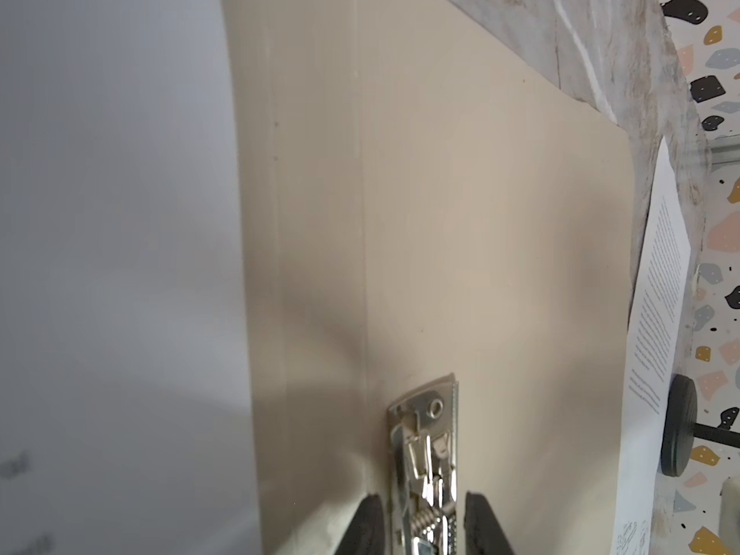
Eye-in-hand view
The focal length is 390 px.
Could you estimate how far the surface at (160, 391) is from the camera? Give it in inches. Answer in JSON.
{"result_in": 2.9}
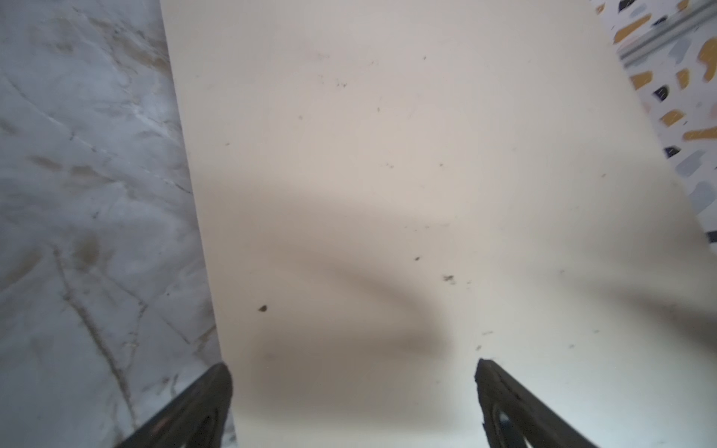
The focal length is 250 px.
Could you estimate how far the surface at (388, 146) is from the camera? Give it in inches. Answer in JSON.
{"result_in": 5.9}
